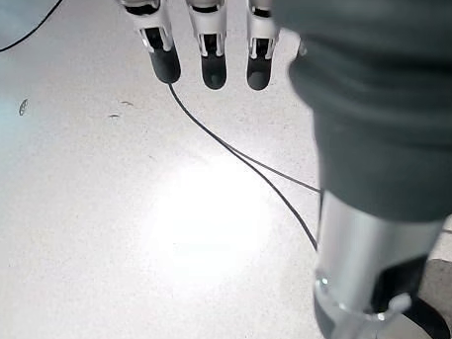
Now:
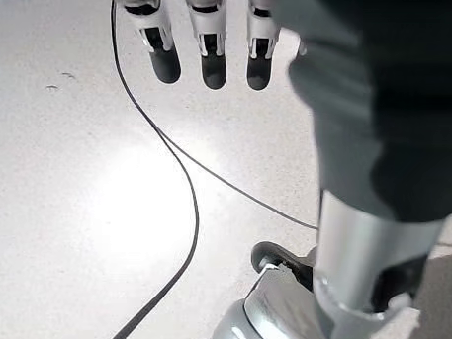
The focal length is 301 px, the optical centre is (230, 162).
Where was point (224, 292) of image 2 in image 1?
[300, 314]
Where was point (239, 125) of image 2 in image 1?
[299, 132]
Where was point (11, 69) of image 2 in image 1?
[76, 104]
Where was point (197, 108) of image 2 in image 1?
[252, 120]
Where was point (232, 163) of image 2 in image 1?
[296, 173]
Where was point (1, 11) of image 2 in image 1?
[65, 52]
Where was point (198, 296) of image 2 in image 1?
[272, 320]
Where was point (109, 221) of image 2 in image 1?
[174, 242]
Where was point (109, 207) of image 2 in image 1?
[173, 227]
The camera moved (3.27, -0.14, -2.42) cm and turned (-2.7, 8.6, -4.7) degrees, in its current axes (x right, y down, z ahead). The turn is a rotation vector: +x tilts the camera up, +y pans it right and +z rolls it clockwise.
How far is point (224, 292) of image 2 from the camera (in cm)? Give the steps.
Same point in image 1: (300, 314)
Lens distortion: small
Corrected for the turn = (300, 314) rotated by (2.7, -8.6, 4.7) degrees = (241, 297)
Disparity in x = 241 - 224 = 17 px
Pixels from centre = 241 - 230 = 11 px
Depth = (focal length * move right - pixels from centre * move ahead) / disparity = (301 * 3.27 - 11 * (-2.42)) / 17 = (984.27 - (-26.62)) / 17 = 1010.89 / 17 = 59.5 cm
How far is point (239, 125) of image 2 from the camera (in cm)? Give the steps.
Same point in image 1: (299, 132)
Lens distortion: small
Corrected for the turn = (299, 132) rotated by (2.7, -8.6, 4.7) degrees = (256, 122)
Disparity in x = 256 - 239 = 17 px
Pixels from centre = 256 - 230 = 26 px
Depth = (focal length * move right - pixels from centre * move ahead) / disparity = (301 * 3.27 - 26 * (-2.42)) / 17 = (984.27 - (-62.92)) / 17 = 1047.19 / 17 = 61.6 cm
